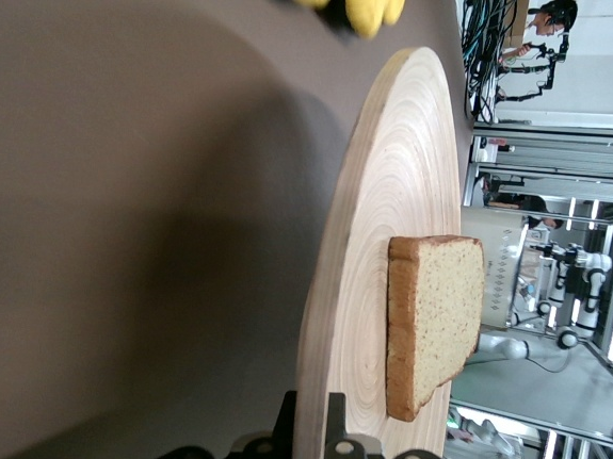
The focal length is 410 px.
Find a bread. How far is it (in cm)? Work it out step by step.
Pixel: (435, 293)
Edge pixels: (434, 389), (436, 237)
Apparent span = √((436 − 434)² + (389 − 237)²) = 152 px
Physical span ≈ 9.0 cm
Depth = focal length × physical span / apparent span = 410 × 9.0 / 152 = 24.3 cm
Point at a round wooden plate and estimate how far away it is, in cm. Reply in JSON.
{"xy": [397, 185], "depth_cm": 21.7}
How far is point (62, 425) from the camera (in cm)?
12.1
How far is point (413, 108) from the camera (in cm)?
21.2
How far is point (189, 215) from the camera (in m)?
0.16
